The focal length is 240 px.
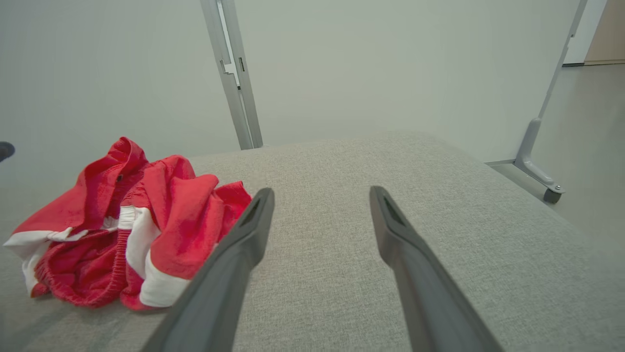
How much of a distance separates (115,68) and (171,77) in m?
0.140

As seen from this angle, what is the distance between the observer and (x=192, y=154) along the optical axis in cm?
76.4

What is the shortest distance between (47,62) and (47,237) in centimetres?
68.8

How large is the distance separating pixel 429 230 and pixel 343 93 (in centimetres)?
56.7

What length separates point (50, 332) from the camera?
18.4 centimetres

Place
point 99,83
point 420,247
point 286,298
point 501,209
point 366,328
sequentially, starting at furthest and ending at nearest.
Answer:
point 99,83
point 501,209
point 286,298
point 366,328
point 420,247

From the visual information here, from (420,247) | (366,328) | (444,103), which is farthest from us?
(444,103)

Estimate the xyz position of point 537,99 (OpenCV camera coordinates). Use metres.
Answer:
(0.793, -0.262, 0.809)

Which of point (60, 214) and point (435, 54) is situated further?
point (435, 54)

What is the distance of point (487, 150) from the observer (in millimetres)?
901

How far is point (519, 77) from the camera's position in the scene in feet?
2.499

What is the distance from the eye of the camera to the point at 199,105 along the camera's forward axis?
69.3 cm

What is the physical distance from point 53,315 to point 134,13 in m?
0.664

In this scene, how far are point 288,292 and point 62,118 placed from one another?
0.870 m

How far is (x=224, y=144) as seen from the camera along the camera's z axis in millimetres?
763

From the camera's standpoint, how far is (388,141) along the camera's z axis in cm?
46.1

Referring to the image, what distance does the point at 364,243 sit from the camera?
0.245 metres

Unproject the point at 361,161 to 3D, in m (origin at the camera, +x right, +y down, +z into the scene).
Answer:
(0.080, -0.021, 0.388)

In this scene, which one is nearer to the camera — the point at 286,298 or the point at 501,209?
the point at 286,298

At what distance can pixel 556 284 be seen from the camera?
0.200 m

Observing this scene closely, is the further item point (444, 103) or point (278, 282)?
point (444, 103)

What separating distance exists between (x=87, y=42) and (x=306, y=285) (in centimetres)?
79.6

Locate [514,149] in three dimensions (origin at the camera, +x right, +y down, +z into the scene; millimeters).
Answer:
(792, -98, 911)
